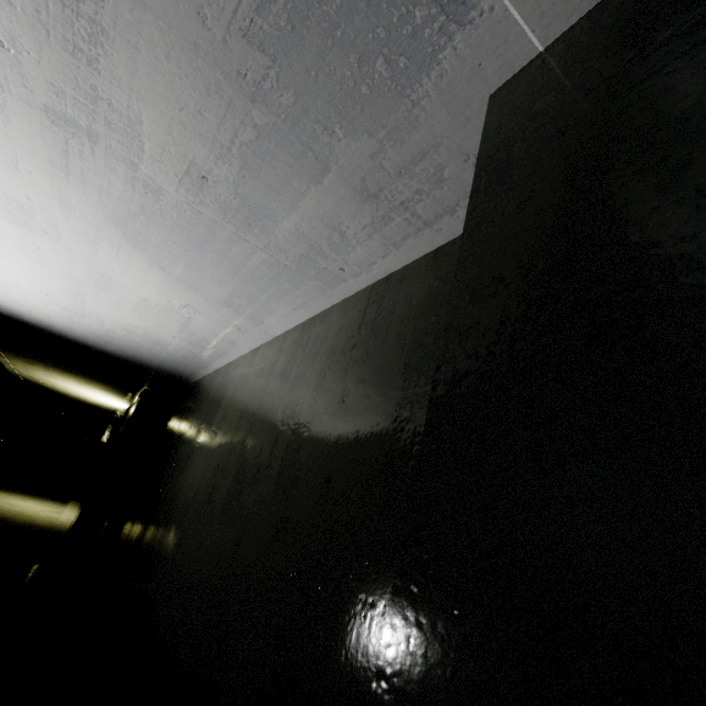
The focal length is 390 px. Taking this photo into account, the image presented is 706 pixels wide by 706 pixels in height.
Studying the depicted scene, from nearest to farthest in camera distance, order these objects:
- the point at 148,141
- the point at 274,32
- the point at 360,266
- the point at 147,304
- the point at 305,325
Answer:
1. the point at 274,32
2. the point at 148,141
3. the point at 360,266
4. the point at 305,325
5. the point at 147,304

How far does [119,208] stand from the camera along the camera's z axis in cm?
289

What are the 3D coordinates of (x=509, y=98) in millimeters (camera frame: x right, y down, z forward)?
(558, -905, 1354)

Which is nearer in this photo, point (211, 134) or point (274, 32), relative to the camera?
point (274, 32)

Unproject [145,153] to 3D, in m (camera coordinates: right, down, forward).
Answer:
(-1.22, -1.18, 2.30)

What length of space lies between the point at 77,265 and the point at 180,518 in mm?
2789

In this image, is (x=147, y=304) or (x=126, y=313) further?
(x=126, y=313)

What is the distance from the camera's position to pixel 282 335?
4.05m

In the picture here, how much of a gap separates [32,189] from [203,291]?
4.69ft

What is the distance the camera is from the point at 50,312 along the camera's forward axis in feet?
18.9

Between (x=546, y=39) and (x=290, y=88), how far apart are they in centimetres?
102

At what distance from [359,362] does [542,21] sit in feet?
5.79

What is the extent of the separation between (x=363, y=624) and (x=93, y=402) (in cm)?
1656

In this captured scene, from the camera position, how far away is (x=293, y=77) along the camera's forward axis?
5.41ft

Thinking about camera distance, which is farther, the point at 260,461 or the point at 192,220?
the point at 260,461

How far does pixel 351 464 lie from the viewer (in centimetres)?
204

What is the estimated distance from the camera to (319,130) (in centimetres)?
184

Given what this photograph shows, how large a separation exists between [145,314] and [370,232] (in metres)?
3.56

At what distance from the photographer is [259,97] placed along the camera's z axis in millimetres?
1775

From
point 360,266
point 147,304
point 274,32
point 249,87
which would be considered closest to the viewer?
point 274,32

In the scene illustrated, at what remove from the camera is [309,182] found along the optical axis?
2158mm

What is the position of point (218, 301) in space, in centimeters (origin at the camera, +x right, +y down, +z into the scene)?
(-133, -52, 388)

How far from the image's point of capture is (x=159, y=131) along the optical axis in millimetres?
2121
